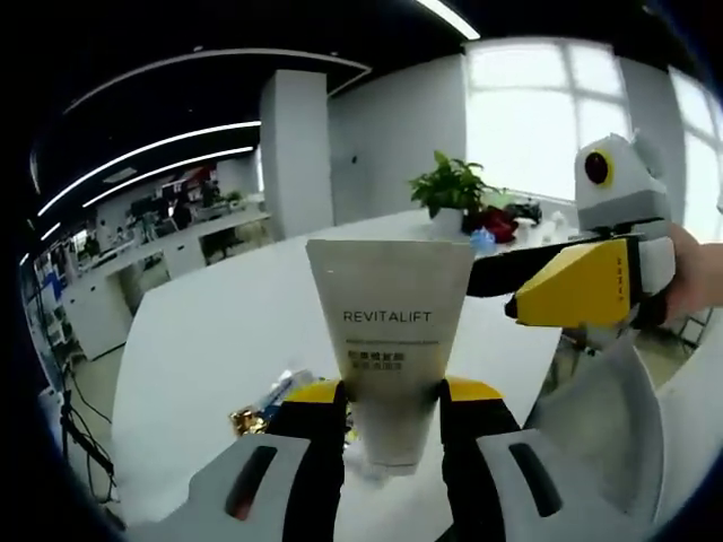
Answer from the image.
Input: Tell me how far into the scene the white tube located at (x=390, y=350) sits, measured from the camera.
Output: 0.09 m.
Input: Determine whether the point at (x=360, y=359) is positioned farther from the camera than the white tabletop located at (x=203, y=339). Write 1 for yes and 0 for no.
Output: 0
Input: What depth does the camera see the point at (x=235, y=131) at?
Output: 3.98 m.
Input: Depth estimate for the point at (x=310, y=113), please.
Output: 2.25 m.
